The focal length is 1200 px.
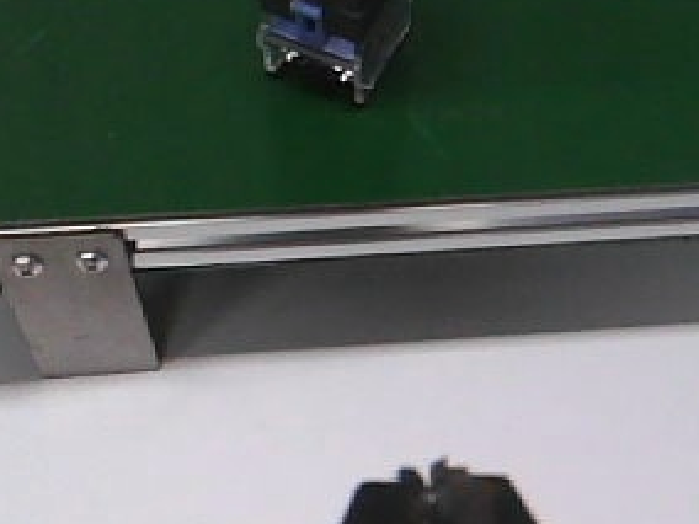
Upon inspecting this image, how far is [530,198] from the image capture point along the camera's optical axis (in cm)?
30.3

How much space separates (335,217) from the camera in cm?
30.3

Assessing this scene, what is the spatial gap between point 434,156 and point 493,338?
2.96 inches

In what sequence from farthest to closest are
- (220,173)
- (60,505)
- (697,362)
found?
(697,362), (60,505), (220,173)

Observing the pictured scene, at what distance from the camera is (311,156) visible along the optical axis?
1.020ft

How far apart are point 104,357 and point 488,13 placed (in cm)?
14.6

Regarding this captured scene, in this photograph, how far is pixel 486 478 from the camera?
11.5 cm

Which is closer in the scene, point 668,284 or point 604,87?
point 604,87

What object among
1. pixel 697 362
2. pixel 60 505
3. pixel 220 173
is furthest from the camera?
pixel 697 362

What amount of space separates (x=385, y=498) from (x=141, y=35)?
24.4cm

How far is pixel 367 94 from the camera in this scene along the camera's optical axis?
1.054ft

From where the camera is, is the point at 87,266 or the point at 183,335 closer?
the point at 87,266

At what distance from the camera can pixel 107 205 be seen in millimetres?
303

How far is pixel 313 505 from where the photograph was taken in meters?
0.333

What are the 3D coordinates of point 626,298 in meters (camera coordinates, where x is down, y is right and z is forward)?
(0.011, 0.086, 0.369)

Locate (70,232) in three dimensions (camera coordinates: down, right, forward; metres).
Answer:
(-0.007, -0.068, 0.300)

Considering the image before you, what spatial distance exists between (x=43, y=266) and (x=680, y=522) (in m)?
0.183

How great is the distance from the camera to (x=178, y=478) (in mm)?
337

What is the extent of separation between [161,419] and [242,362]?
0.029 metres

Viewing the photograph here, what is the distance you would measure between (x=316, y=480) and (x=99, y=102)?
0.387ft

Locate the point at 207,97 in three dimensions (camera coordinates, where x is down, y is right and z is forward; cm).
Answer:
(-4.4, -3.7, 32.3)

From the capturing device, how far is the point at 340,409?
0.349 m
